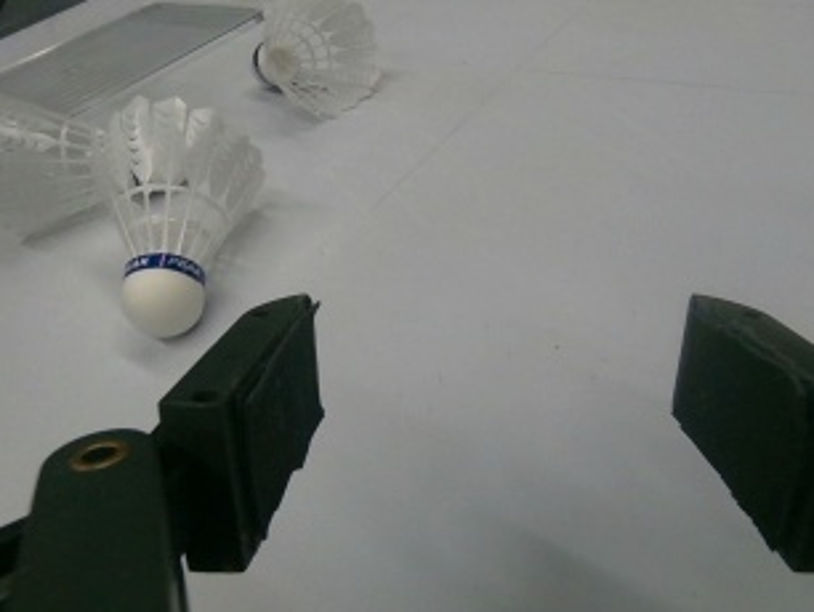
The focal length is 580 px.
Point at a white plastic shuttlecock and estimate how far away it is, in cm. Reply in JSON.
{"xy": [30, 147], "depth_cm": 23.5}
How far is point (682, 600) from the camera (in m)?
0.120
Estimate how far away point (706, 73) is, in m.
0.279
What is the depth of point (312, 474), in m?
0.153
